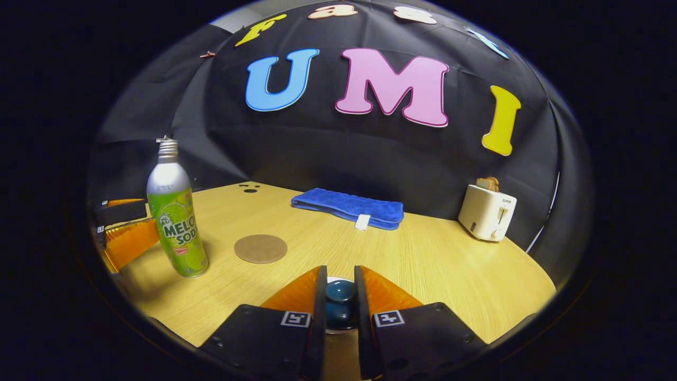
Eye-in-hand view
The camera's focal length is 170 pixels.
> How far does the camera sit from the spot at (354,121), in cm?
Around 52.5 cm.
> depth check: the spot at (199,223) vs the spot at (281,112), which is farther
The more distant is the spot at (281,112).
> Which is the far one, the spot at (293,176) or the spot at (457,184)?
The spot at (293,176) is the farther one.
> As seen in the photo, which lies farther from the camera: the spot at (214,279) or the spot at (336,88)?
The spot at (336,88), it's more distant.
